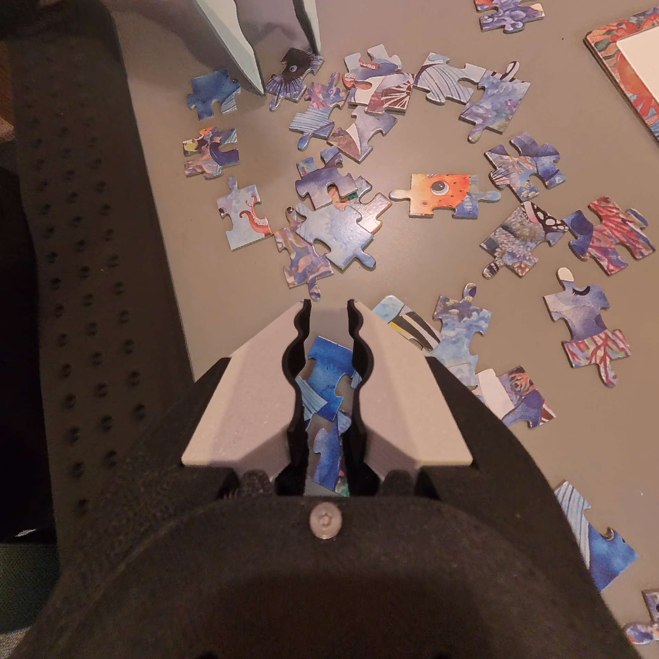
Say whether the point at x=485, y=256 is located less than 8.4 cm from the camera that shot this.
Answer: no
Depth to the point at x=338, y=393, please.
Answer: Somewhere near 18.2 cm.
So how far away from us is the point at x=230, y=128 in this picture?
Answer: 23.2 cm, roughly.
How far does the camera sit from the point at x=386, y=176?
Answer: The point at x=386, y=176 sits about 20.8 cm away.
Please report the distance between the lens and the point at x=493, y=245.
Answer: It's roughly 18.8 cm from the lens.
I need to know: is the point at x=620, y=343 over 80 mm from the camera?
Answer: yes
